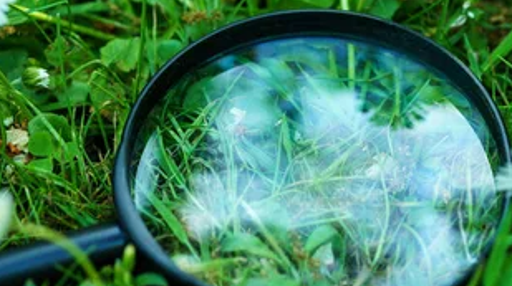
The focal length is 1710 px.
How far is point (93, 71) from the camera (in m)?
0.379
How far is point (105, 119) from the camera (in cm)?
37.8
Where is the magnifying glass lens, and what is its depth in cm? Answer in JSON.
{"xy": [320, 176], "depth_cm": 34.6}
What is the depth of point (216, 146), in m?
0.351
